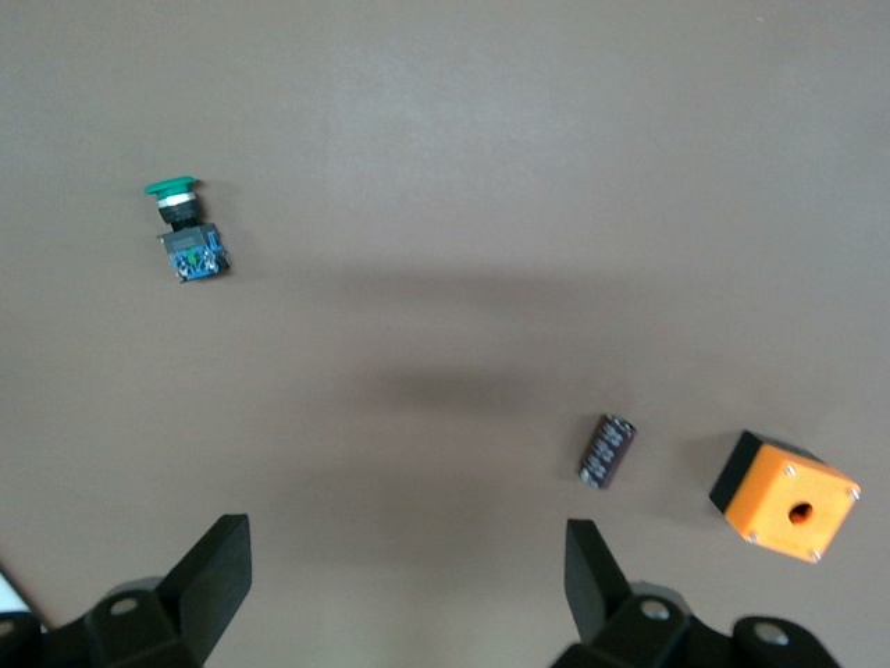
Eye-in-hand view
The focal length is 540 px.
- What distance separates the orange box @ (785, 497) from the capacitor @ (608, 450)?
1. 36 millimeters
2. 148 millimeters
3. 301 millimeters
4. 73 millimeters
- 2
- How long would the capacitor @ (608, 450) be if I held it up to a ruler?
1. 38 millimeters
2. 68 millimeters
3. 122 millimeters
4. 217 millimeters
- 2
- how wide would u say the capacitor @ (608, 450) is
1. 63 millimeters
2. 16 millimeters
3. 32 millimeters
4. 123 millimeters
- 3
- How much distance separates the camera from the capacitor @ (608, 450)?
1. 874 millimeters
2. 475 millimeters
- 2
- How much distance separates the camera from the orange box @ (785, 497)?
1. 952 millimeters
2. 448 millimeters
3. 210 millimeters
- 2
